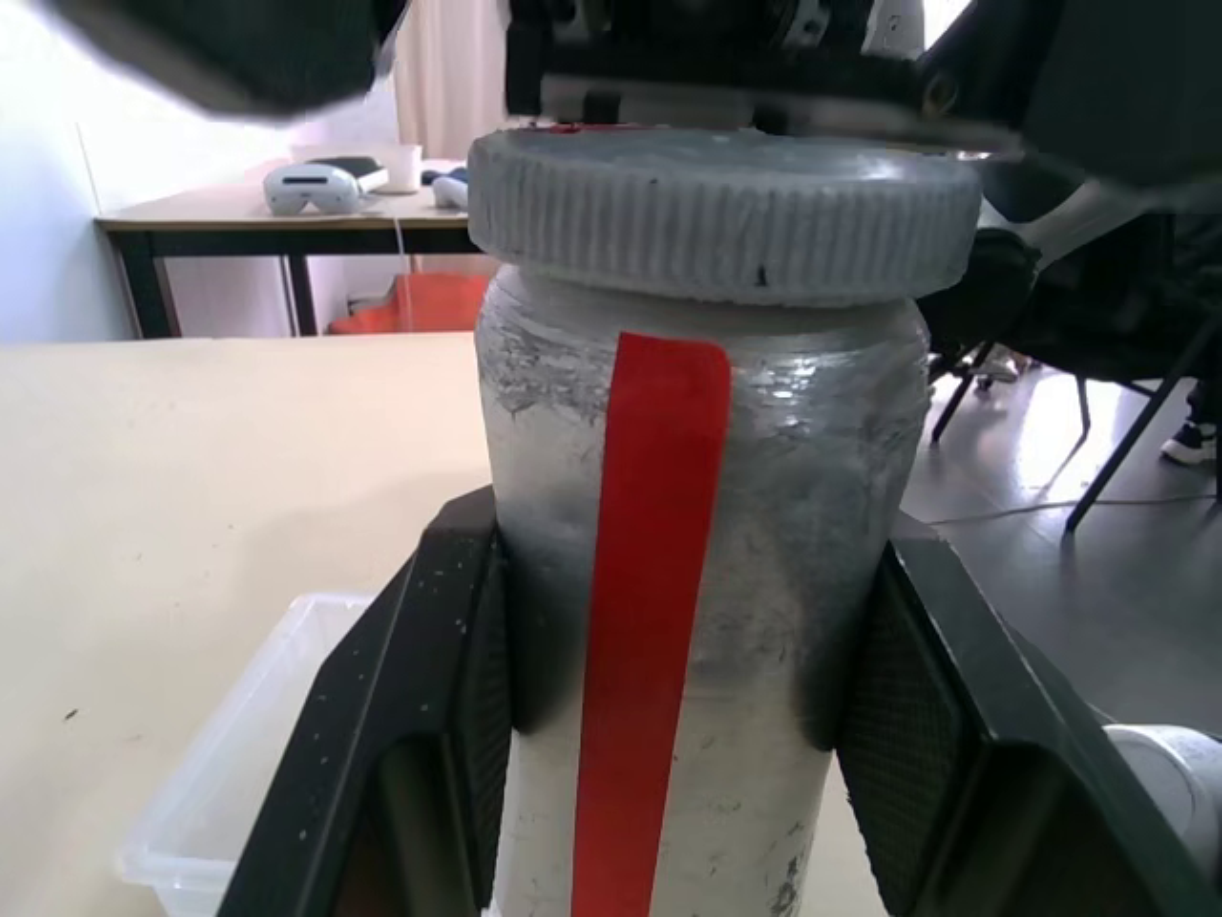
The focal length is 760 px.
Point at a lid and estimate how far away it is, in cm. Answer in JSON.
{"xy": [701, 214], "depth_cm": 5.7}
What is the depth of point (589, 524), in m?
0.069
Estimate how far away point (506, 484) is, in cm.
7.5
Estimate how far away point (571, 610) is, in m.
0.074
